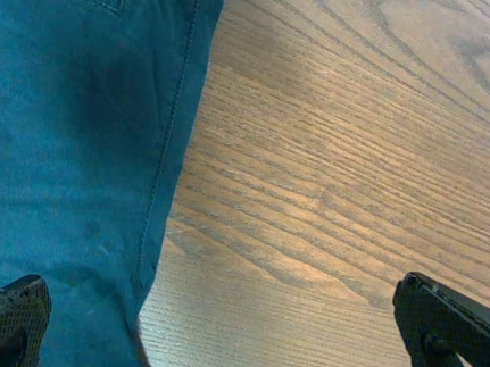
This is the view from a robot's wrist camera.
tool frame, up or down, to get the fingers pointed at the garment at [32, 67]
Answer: For pointing at the garment at [32, 67], the required vertical shift in gripper coordinates is up.
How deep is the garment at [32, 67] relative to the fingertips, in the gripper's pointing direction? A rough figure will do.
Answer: To be level with the garment at [32, 67], the gripper must still advance 12 cm.
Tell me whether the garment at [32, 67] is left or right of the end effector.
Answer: Relative to the end effector, the garment at [32, 67] falls on the left.
